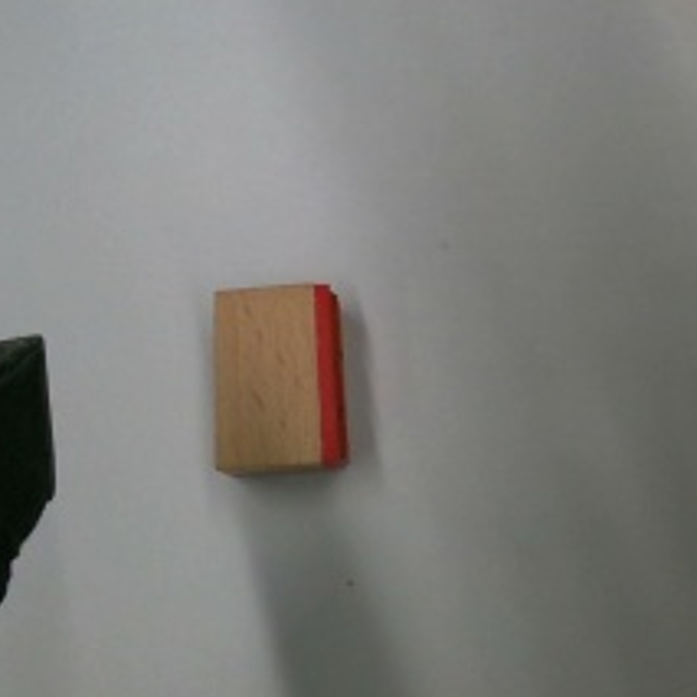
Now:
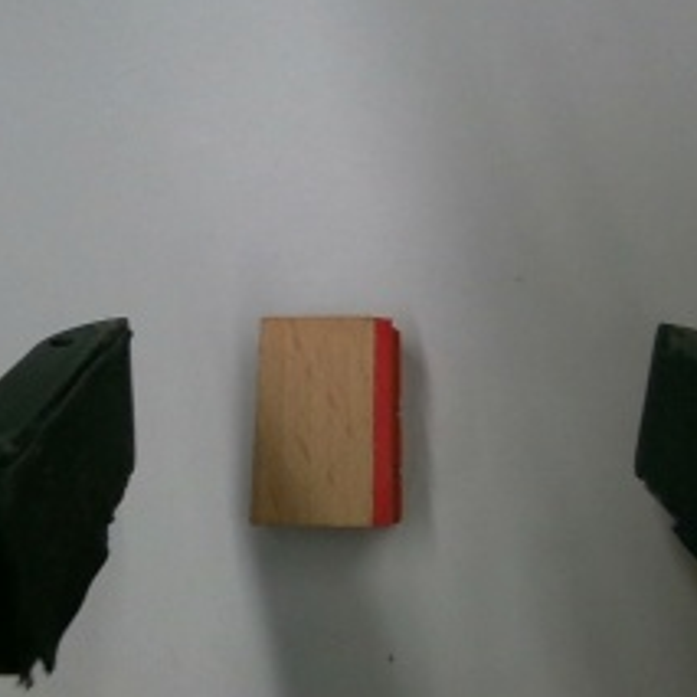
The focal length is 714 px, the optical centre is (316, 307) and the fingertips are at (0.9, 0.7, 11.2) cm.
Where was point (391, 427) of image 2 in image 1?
[333, 376]
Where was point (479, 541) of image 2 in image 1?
[421, 472]
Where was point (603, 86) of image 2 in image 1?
[507, 74]
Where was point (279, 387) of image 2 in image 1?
[234, 350]
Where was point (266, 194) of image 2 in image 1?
[214, 187]
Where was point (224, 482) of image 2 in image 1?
[191, 439]
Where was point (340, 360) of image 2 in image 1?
[286, 322]
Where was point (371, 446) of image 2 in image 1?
[317, 394]
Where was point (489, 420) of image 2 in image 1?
[424, 367]
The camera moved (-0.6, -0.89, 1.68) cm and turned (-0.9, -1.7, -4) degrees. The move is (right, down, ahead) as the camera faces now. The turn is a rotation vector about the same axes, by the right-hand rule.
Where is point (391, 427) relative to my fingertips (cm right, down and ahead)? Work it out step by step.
Same point in image 1: (333, 376)
Lens distortion: small
Corrected for the turn = (333, 376) rotated by (0.9, 1.7, 4) degrees = (350, 367)
Disparity in y = 367 - 427 = -60 px
Pixels from centre = 367 - 307 = 60 px
Depth = (focal length · move down - pixels from centre · move ahead) / disparity = (714 · (-0.89) - 60 · 1.68) / (-60) = (-635.46 - 100.8) / (-60) = -736.26 / (-60) = 12.3 cm
Right of the camera = (x - centre x) · depth / focal length = (391 - 316) · 12.3 / 714 = 1.3 cm
Down from the camera = (y - centre y) · depth / focal length = (427 - 307) · 12.3 / 714 = 2.1 cm
From the fingertips = (right, down, depth) - fingertips = (1.3, 2.1, 12.3) - (0.9, 0.7, 11.2) = (0.4, 1.4, 1.1) cm
Would closing now pinch that exact spot? maybe
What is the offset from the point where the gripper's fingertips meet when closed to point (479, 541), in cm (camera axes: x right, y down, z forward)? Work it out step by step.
Same point in image 1: (421, 472)
Lens distortion: small
Corrected for the turn = (421, 472) rotated by (0.9, 1.7, 4) degrees = (431, 469)
Disparity in y = 469 - 541 = -72 px
Pixels from centre = 469 - 307 = 162 px
Depth = (focal length · move down - pixels from centre · move ahead) / disparity = (714 · (-0.89) - 162 · 1.68) / (-72) = (-635.46 - 272.16) / (-72) = -907.62 / (-72) = 12.6 cm
Right of the camera = (x - centre x) · depth / focal length = (479 - 316) · 12.6 / 714 = 2.9 cm
Down from the camera = (y - centre y) · depth / focal length = (541 - 307) · 12.6 / 714 = 4.1 cm
From the fingertips = (right, down, depth) - fingertips = (2.9, 4.1, 12.6) - (0.9, 0.7, 11.2) = (2.0, 3.4, 1.4) cm
Would closing now pinch that exact spot? no
